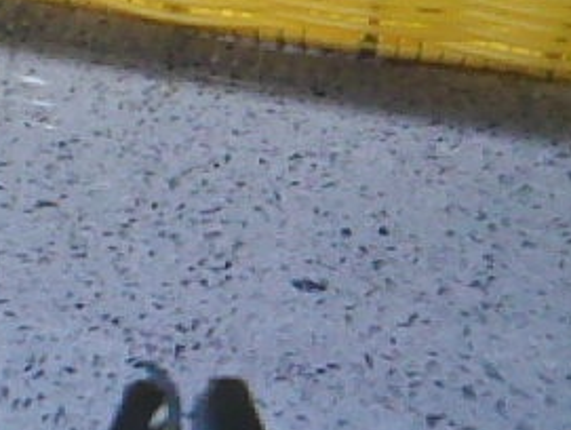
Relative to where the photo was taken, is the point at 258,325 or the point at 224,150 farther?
the point at 224,150

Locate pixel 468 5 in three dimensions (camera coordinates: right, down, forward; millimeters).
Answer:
(39, -45, 226)

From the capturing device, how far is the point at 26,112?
228 mm

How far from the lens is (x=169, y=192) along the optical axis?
0.697 ft

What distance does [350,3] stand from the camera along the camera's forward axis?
0.763 ft

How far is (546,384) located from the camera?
18.4cm

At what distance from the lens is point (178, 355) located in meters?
0.180

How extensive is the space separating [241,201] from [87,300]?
1.63 inches

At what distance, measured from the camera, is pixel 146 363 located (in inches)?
7.00

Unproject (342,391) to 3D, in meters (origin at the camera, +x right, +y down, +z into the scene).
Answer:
(0.009, 0.030, 0.178)

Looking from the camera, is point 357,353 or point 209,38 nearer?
point 357,353

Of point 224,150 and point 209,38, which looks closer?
point 224,150

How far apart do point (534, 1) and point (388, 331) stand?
0.265 ft

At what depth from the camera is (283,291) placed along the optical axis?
0.194 m

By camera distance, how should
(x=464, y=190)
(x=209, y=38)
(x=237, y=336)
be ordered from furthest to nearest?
(x=209, y=38), (x=464, y=190), (x=237, y=336)

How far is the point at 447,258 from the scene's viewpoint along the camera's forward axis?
0.674 feet

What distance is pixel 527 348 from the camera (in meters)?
0.190

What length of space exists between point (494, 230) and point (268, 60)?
0.244 ft

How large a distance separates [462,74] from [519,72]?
0.55 inches

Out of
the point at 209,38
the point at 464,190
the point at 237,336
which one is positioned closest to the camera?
the point at 237,336

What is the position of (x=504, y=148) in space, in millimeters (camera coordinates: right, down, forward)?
(48, -15, 234)

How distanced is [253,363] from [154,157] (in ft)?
0.197

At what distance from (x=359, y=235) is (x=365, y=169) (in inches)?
0.86
